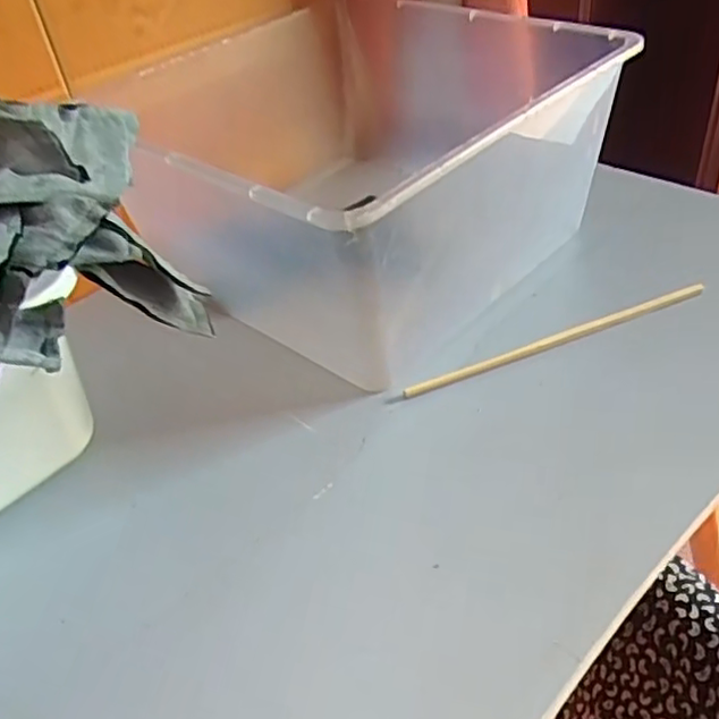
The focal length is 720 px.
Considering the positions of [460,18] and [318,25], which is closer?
[460,18]

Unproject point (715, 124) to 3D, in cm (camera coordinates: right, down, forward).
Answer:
(73.0, -48.2, 146.3)

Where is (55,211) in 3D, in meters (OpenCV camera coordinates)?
(-0.149, -0.072, 0.365)

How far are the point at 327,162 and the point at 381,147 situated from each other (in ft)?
0.18

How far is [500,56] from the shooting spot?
0.59 metres

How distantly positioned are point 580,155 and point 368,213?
237mm

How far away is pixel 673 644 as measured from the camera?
532 millimetres

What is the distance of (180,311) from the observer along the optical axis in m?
0.43

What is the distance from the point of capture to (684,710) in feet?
1.67

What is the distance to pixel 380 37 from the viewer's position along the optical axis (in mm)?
641

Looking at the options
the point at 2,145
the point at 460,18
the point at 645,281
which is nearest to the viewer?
the point at 2,145

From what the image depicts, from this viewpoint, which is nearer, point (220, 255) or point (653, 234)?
point (220, 255)

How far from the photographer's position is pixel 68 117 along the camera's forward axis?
0.39 metres

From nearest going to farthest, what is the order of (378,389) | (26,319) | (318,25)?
(26,319), (378,389), (318,25)

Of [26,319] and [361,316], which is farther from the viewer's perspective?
[361,316]

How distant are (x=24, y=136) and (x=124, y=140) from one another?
0.13 metres

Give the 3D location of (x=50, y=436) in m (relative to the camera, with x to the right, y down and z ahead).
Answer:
(-0.171, 0.043, 0.409)

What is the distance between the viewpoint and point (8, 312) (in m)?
0.30

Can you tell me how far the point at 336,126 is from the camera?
676mm

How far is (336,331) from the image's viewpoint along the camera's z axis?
44.6 centimetres

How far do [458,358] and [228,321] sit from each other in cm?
17.1

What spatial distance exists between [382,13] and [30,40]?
0.927ft

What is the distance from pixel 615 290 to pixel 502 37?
21.9 cm
